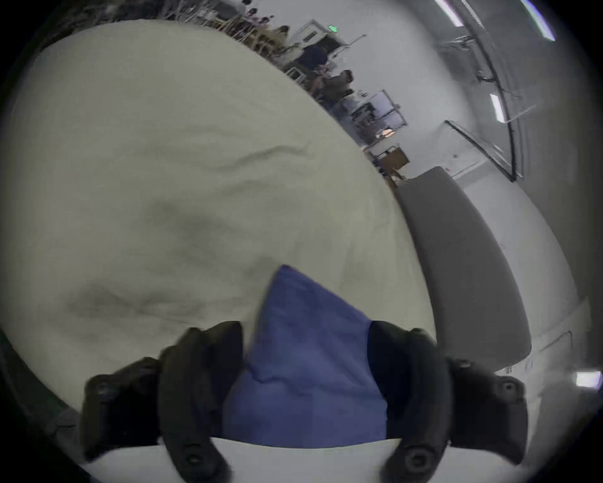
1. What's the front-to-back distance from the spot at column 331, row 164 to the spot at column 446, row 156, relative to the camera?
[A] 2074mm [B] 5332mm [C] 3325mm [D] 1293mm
[B] 5332mm
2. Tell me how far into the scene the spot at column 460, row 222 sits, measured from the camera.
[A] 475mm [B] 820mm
[B] 820mm
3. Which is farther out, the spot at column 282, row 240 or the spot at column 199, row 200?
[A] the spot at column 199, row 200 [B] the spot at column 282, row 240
[B] the spot at column 282, row 240
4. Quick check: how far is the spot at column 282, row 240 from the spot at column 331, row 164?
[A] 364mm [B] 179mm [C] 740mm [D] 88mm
[A] 364mm
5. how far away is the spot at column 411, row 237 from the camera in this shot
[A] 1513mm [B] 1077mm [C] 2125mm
[B] 1077mm
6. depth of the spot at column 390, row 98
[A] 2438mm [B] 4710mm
[B] 4710mm
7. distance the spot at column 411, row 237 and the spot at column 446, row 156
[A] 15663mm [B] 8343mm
[B] 8343mm
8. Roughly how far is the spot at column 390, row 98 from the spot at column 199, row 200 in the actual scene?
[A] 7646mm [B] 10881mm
[A] 7646mm
